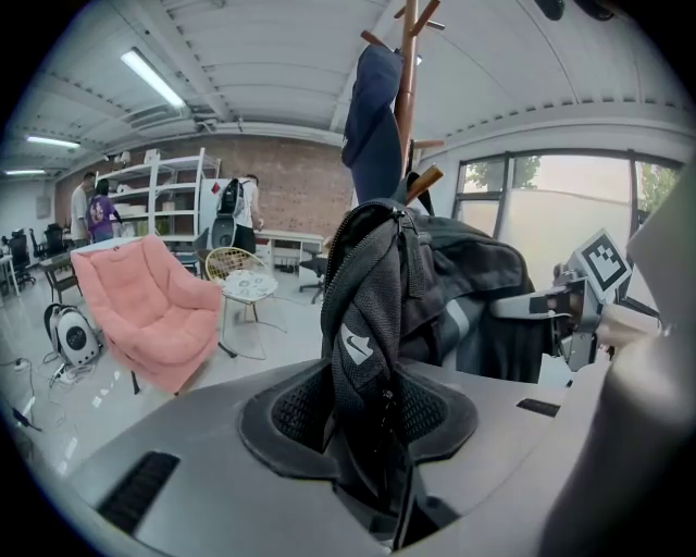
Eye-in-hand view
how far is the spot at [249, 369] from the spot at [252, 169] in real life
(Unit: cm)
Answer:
~316.9 centimetres.
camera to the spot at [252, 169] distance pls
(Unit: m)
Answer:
~2.391 metres.
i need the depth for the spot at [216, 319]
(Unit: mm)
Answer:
~803 millimetres.
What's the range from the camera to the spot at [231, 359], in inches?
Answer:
~38.5 inches.
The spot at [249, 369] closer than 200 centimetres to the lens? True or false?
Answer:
True.
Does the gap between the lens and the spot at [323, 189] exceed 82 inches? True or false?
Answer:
True.
